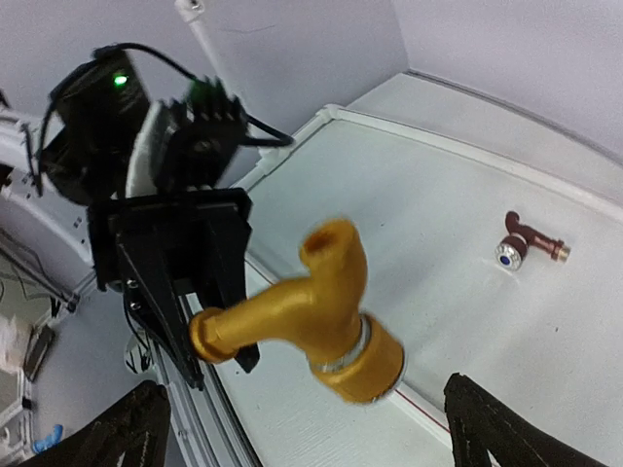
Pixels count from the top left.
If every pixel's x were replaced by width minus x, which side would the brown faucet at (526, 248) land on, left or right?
left
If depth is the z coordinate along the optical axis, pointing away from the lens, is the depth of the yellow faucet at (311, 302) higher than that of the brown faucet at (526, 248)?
no
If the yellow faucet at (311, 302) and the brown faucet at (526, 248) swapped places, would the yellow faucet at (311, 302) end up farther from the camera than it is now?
yes
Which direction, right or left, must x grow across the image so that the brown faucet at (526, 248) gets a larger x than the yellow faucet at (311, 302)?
right
